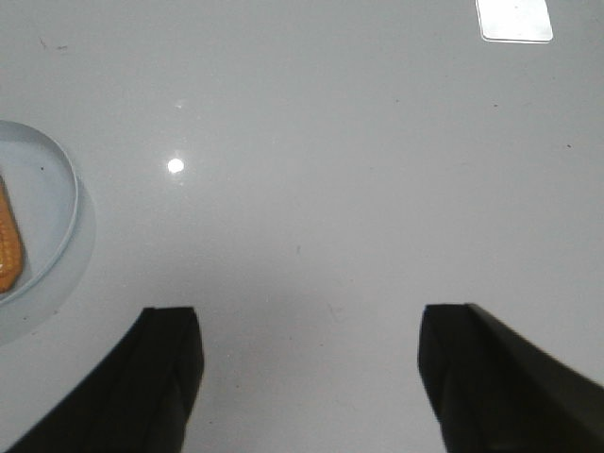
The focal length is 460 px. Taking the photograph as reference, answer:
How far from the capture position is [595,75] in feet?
1.59

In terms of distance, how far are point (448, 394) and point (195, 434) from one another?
11.60 inches

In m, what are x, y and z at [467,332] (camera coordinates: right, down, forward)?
(0.036, 0.025, 0.100)

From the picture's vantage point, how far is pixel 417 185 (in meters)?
0.43

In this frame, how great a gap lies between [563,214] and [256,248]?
0.902ft

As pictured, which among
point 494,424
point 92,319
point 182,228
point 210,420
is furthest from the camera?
point 182,228

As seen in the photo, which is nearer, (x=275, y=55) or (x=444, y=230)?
(x=444, y=230)

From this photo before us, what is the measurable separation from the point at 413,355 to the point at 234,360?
0.14m

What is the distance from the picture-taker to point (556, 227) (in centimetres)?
41.2

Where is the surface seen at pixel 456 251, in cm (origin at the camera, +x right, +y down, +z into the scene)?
(13.5, 3.1, 40.1)

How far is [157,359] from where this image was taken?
0.09 meters

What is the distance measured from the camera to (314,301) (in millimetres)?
381

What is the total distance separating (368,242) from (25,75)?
37.7 centimetres

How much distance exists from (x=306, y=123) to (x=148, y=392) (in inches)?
15.31

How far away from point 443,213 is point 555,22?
10.91 inches

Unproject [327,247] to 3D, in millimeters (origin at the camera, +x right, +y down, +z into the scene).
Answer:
(24, 28, 400)

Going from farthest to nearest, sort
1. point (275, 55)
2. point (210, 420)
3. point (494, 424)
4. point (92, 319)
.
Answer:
1. point (275, 55)
2. point (92, 319)
3. point (210, 420)
4. point (494, 424)

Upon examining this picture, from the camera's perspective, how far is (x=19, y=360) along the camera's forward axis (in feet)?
1.17

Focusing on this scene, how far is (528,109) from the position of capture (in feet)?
1.52

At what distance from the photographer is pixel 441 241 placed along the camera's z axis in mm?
405

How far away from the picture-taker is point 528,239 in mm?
408

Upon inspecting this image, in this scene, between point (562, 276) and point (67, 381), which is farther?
point (562, 276)

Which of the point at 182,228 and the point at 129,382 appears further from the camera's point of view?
the point at 182,228
